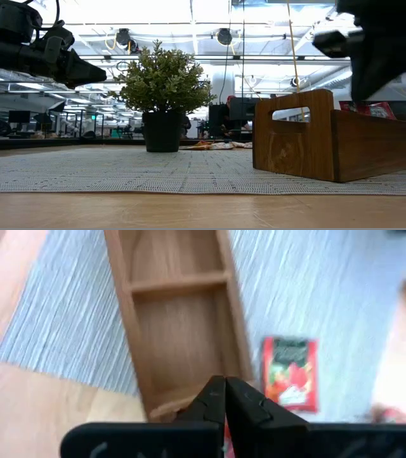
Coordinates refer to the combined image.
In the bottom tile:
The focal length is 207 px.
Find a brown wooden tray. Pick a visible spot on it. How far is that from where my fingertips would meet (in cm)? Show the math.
Where the fingertips would meet: pixel (224, 380), depth ≈ 10.9 cm
Brown wooden tray: pixel (178, 313), depth ≈ 17.2 cm
Forward = object depth - fingertip depth = 17.2 - 10.9 = 6.3 cm
Right of the fingertips ≈ -3.2 cm
Down from the fingertips ≈ -4.5 cm
Distance = √(forward² + right² + down²) = √(6.3² + (-3.2)² + (-4.5)²) = 8.4 cm
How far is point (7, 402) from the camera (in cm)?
14.2
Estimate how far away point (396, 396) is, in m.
0.26
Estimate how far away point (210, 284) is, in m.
0.16
